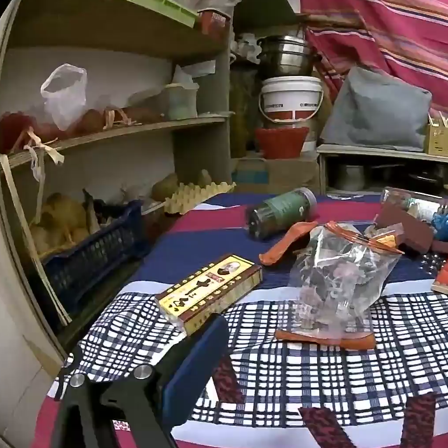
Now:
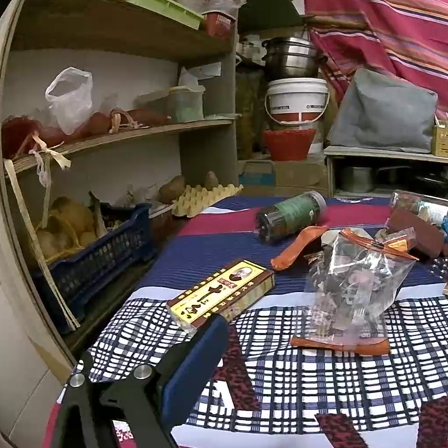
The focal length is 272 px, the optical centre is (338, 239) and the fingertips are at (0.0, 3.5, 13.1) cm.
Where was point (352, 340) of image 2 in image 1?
[337, 334]
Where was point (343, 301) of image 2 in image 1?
[328, 294]
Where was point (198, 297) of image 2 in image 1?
[186, 290]
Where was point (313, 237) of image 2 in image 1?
[302, 233]
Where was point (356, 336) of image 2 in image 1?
[341, 330]
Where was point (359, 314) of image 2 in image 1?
[342, 307]
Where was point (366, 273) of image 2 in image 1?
[350, 267]
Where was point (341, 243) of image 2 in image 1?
[326, 237]
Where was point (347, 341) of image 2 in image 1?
[332, 335]
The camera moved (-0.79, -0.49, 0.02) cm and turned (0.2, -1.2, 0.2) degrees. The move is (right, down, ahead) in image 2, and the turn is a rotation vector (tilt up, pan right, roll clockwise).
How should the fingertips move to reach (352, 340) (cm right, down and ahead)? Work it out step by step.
Same point in image 1: (337, 334)
Lens distortion: small
Corrected for the turn = (337, 334) rotated by (-0.2, 1.2, -0.2) degrees = (343, 335)
Parallax in x = 343 − 352 = -9 px, too small to triangulate
Depth by eye ≈ 20.6 cm
Right of the camera ≈ 1.2 cm
Down from the camera ≈ 8.0 cm
From the fingertips = (right, down, depth) − fingertips = (1.2, 8.0, 20.6) − (0.0, 3.5, 13.1) = (1.2, 4.5, 7.5) cm
Between the fingers? no
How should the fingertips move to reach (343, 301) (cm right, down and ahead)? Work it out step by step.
Same point in image 1: (328, 294)
Lens distortion: small
Corrected for the turn = (328, 294) rotated by (-0.2, 1.2, -0.2) degrees = (334, 295)
Parallax in x = 334 − 343 = -9 px, too small to triangulate
Depth by eye ≈ 21.0 cm
Right of the camera = (x − centre x) × depth ÷ focal length = (343 − 338) × 21.0 ÷ 272 = 0.4 cm
Down from the camera = (y − centre y) × depth ÷ focal length = (301 − 239) × 21.0 ÷ 272 = 4.8 cm
From the fingertips = (right, down, depth) − fingertips = (0.4, 4.8, 21.0) − (0.0, 3.5, 13.1) = (0.4, 1.3, 7.9) cm
Between the fingers? no
